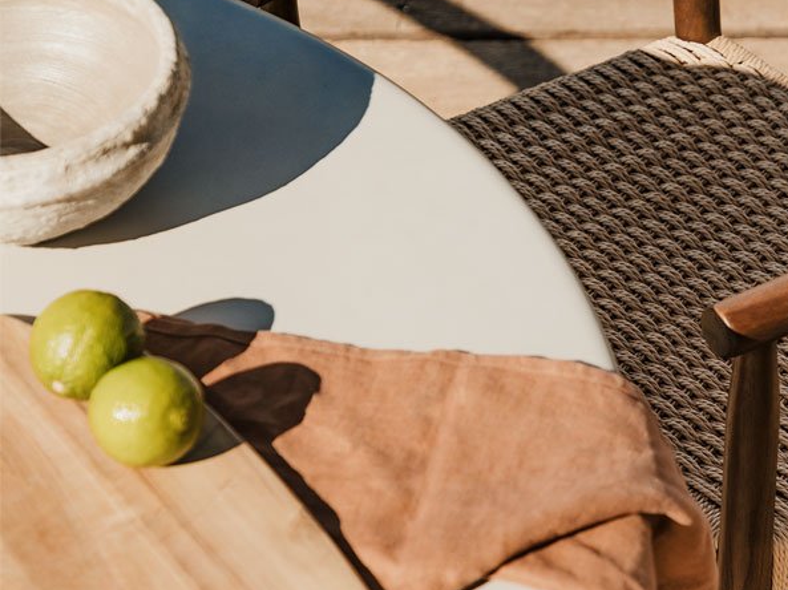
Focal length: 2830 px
the chair seat @ (747, 217) camera depth (feet): 6.4
lens-to-folded cloth distance (feet): 4.8
